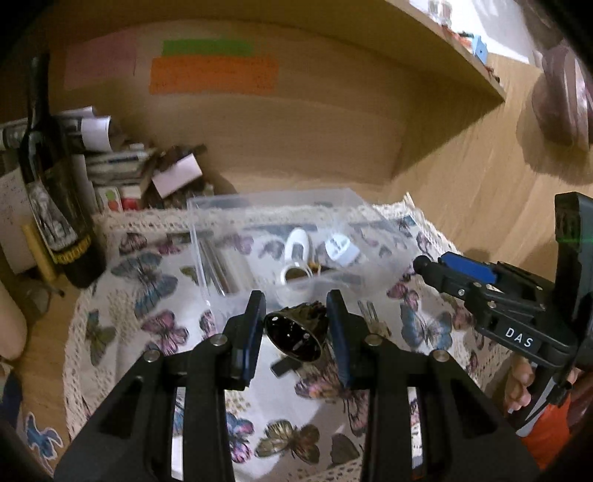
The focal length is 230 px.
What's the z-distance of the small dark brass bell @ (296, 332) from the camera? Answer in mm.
116 millimetres
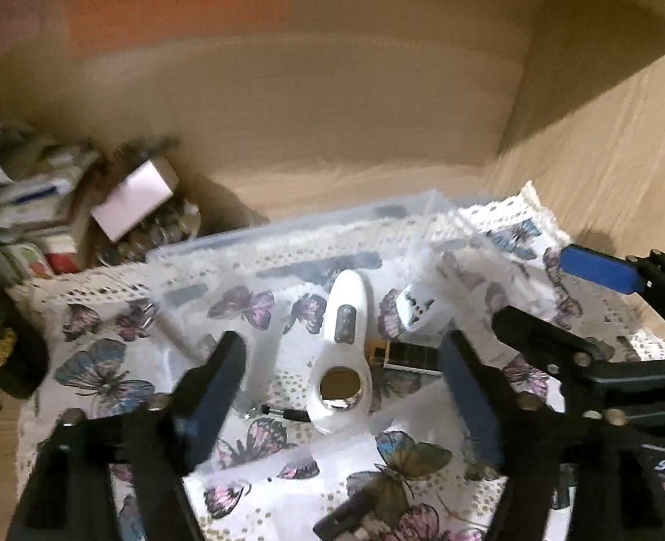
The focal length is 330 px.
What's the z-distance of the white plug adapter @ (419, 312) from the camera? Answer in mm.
244 millimetres
